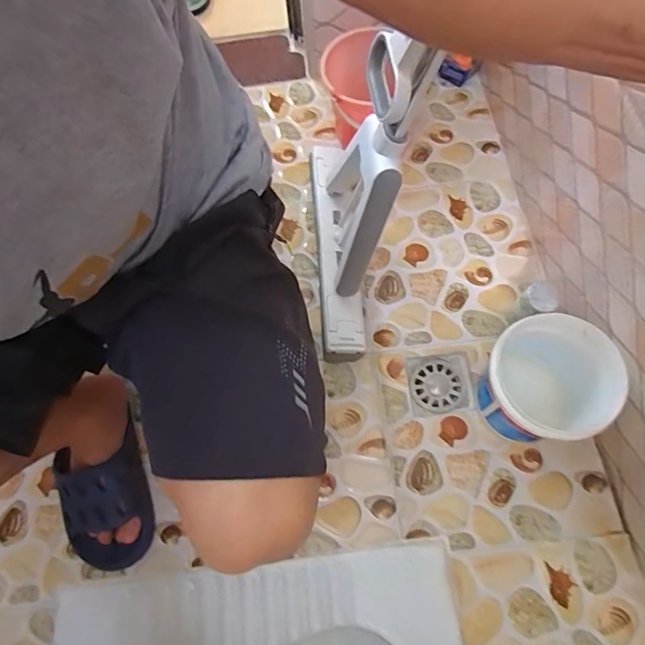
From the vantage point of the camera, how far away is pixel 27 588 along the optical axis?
627 millimetres

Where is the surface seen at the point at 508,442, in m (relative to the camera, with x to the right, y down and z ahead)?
(0.270, 0.174, 0.664)

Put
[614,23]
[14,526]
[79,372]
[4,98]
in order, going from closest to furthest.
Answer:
[4,98] → [614,23] → [79,372] → [14,526]

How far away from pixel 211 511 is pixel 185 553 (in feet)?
1.110

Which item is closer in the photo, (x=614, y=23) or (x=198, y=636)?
(x=614, y=23)

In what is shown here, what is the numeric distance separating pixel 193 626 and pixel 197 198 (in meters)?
0.535

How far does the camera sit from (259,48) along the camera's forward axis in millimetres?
1037

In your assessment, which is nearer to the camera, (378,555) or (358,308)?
(378,555)

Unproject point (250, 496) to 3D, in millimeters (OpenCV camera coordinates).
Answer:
(-57, 139, 367)

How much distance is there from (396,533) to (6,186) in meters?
0.592

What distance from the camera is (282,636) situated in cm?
58.8

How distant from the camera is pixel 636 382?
0.575 m

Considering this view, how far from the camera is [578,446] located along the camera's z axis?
659 mm

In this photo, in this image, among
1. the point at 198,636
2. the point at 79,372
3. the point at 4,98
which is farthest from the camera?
the point at 198,636

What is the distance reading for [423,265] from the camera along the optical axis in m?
0.782

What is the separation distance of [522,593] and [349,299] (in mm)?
462

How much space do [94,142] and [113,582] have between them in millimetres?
610

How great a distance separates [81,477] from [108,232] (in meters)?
0.438

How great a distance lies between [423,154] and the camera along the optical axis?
2.872 feet

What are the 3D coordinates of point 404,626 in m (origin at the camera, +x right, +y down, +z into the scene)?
(0.107, 0.393, 0.586)

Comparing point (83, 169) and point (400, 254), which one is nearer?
point (83, 169)

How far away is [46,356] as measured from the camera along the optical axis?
0.443m

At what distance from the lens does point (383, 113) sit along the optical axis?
1.557 feet
